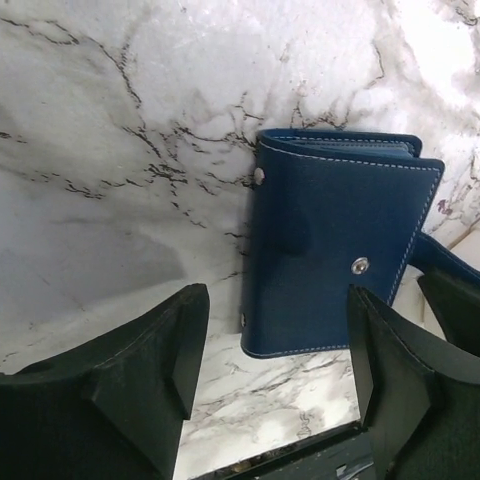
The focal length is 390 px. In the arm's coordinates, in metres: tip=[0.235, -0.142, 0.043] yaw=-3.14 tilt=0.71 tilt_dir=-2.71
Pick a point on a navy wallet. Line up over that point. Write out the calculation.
Navy wallet: pixel (341, 204)
Where the gripper would land: (241, 262)
Error right in the image ~ 0.035 m
Error up in the image ~ 0.026 m
Image right, in the arm's axes = (cos(yaw), sin(yaw)) = (cos(-3.14), sin(-3.14)) = (-1.000, -0.002)
Image up, in the arm's axes = (-sin(yaw), cos(yaw)) = (0.002, -1.000)
Move = error right * image right + error up * image up = 0.035 * (-1.000, -0.002) + 0.026 * (0.002, -1.000) = (-0.035, -0.026) m
Goal = tip + move = (0.235, -0.142) + (-0.035, -0.026) = (0.200, -0.168) m
Distance to move = sqrt((-0.035)**2 + (-0.026)**2) = 0.044 m
Lined up to begin with (within 0.02 m)? 0.044 >= 0.02, so no
